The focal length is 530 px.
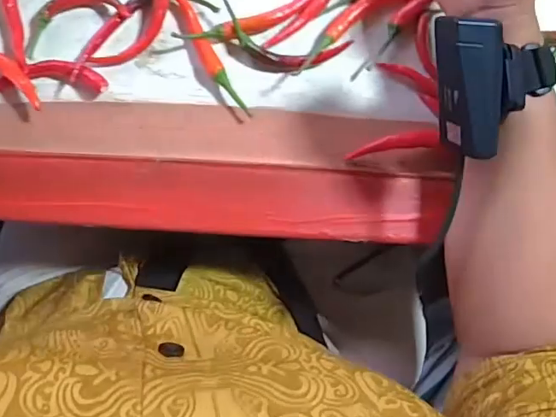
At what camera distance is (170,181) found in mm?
315

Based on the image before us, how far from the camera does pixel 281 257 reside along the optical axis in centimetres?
44.5

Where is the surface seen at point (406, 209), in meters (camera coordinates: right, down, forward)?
(0.084, 0.001, 0.334)

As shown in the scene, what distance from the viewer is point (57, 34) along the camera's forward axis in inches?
12.36

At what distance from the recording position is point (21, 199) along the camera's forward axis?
0.299 metres

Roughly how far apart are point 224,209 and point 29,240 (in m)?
0.218

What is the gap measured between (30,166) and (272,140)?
154mm

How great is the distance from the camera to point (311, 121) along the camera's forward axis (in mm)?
337

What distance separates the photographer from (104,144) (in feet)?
1.041

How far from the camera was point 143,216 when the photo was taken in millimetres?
315

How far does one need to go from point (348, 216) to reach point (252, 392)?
6.11 inches

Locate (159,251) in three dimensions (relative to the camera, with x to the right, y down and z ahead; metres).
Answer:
(-0.095, 0.035, 0.413)

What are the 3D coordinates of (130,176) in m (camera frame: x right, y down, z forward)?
(-0.089, -0.019, 0.311)

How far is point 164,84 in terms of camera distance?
32.4 centimetres

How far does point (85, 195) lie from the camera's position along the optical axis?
1.005 ft
